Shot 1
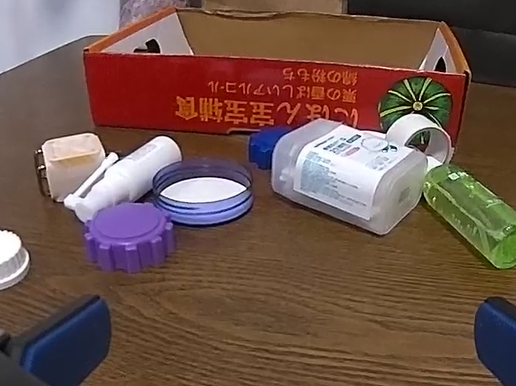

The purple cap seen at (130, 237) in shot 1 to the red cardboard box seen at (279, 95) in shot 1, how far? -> about 0.200 m
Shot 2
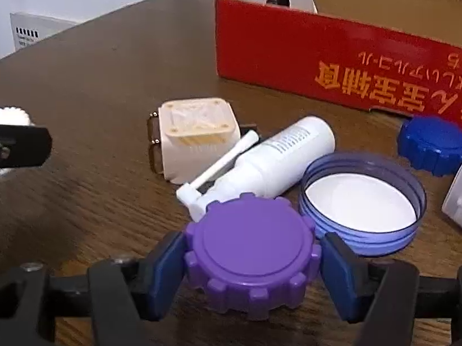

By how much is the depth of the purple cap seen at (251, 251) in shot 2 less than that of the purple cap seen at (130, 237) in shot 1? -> 0.166 m
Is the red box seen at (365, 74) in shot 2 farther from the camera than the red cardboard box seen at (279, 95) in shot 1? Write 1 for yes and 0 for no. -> 0
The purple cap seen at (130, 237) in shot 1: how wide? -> about 0.052 m
